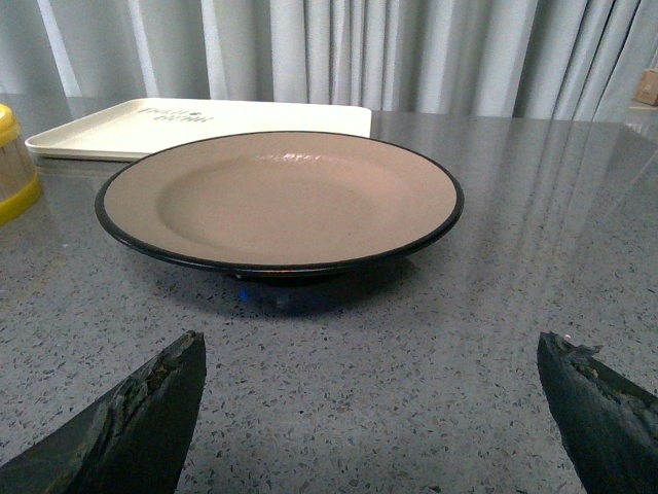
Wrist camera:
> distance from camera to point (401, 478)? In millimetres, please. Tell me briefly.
Somewhere near 146 mm.
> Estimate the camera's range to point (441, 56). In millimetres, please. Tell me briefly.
Around 634 mm.
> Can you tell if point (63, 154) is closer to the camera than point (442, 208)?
No
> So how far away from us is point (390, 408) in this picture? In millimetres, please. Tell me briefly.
It's roughly 171 mm from the lens.
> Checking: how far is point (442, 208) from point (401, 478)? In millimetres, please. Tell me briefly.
Estimated: 144 mm.
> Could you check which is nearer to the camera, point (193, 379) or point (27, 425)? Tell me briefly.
The nearer one is point (193, 379).
